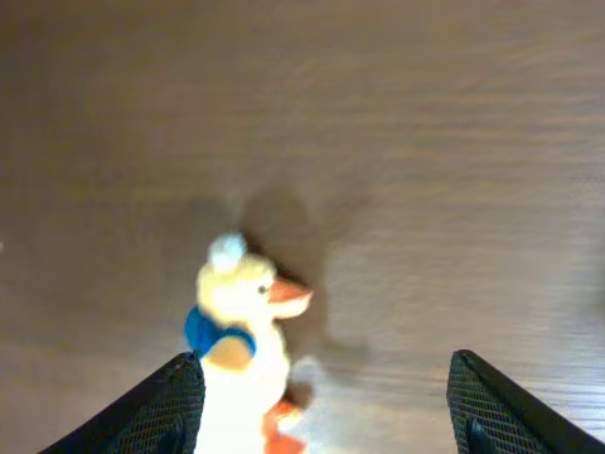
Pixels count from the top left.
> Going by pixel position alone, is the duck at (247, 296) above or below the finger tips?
The duck at (247, 296) appears above the finger tips in the photo.
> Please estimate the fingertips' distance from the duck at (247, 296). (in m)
0.166 m from the fingertips.
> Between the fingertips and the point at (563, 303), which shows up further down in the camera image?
The fingertips are further down in the camera image.
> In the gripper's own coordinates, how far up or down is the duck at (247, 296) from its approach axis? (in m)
Move 0.078 m down.
